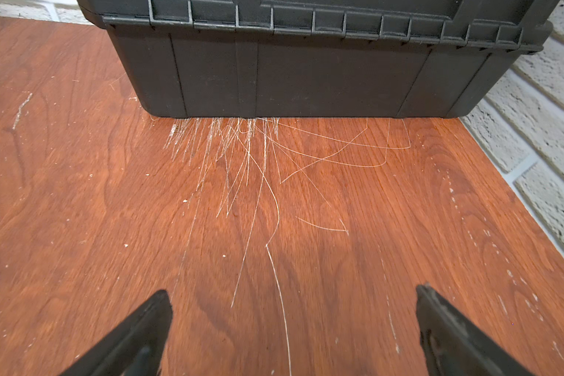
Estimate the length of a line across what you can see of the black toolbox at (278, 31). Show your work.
Actual size ≈ 38.4 cm
Edges: (107, 31), (551, 31)
Size in pixels = 551 - 107 = 444 px
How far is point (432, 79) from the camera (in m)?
0.26
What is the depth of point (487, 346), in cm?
6.5
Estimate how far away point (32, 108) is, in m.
0.24
